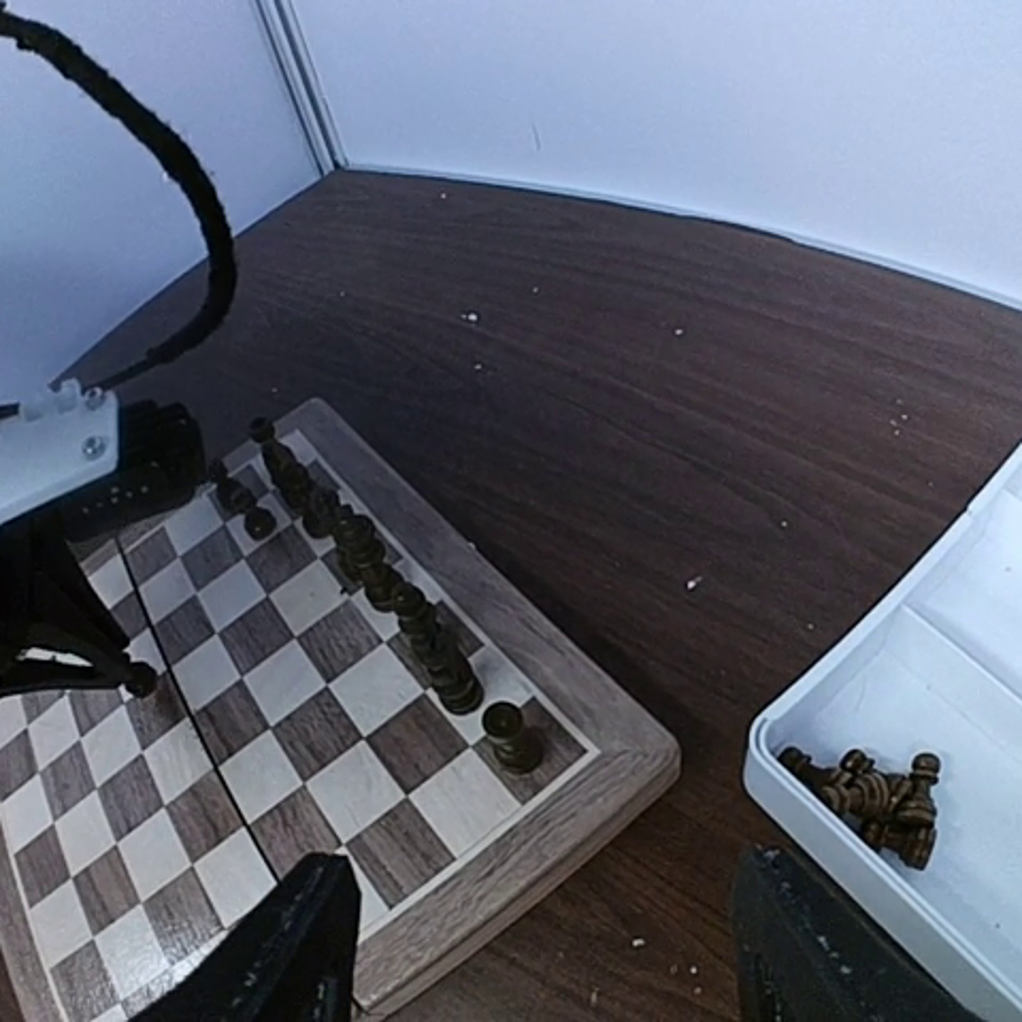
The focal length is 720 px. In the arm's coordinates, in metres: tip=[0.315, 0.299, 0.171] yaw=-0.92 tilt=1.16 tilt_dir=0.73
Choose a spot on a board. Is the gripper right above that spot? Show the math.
Board: at (137, 820)
Going straight down, the gripper lands at: (635, 978)
Error right in the picture ≈ -0.196 m
Error up in the picture ≈ 0.051 m
Picture right, in the arm's axes = (cos(yaw), sin(yaw)) = (cos(-0.92), sin(-0.92)) = (0.606, -0.796)
Picture up, in the arm's axes = (-sin(yaw), cos(yaw)) = (0.796, 0.606)
Move = error right · picture right + error up · picture up = -0.196 · (0.606, -0.796) + 0.051 · (0.796, 0.606) = (-0.078, 0.187) m
New position = tip + move = (0.315, 0.299) + (-0.078, 0.187) = (0.237, 0.486) m
Length of the move = √((-0.078)² + 0.187²) = 0.203 m
Lined up (within 0.02 m)? 0.203 ≥ 0.02, so no
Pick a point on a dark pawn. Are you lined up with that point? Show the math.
Dark pawn: at (516, 746)
Going straight down, the gripper lands at: (635, 978)
Error right in the picture ≈ -0.032 m
Error up in the picture ≈ 0.076 m
Picture right, in the arm's axes = (cos(yaw), sin(yaw)) = (cos(-0.92), sin(-0.92)) = (0.606, -0.796)
Picture up, in the arm's axes = (-sin(yaw), cos(yaw)) = (0.796, 0.606)
Move = error right · picture right + error up · picture up = -0.032 · (0.606, -0.796) + 0.076 · (0.796, 0.606) = (0.041, 0.072) m
New position = tip + move = (0.315, 0.299) + (0.041, 0.072) = (0.356, 0.371) m
Length of the move = √(0.041² + 0.072²) = 0.083 m
Lined up (within 0.02 m)? 0.083 ≥ 0.02, so no
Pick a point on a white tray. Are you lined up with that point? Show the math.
White tray: at (1014, 658)
Going straight down, the gripper lands at: (635, 978)
Error right in the picture ≈ 0.167 m
Error up in the picture ≈ 0.097 m
Picture right, in the arm's axes = (cos(yaw), sin(yaw)) = (cos(-0.92), sin(-0.92)) = (0.606, -0.796)
Picture up, in the arm's axes = (-sin(yaw), cos(yaw)) = (0.796, 0.606)
Move = error right · picture right + error up · picture up = 0.167 · (0.606, -0.796) + 0.097 · (0.796, 0.606) = (0.178, -0.074) m
New position = tip + move = (0.315, 0.299) + (0.178, -0.074) = (0.493, 0.225) m
Length of the move = √(0.178² + (-0.074)²) = 0.193 m
Lined up (within 0.02 m)? 0.193 ≥ 0.02, so no
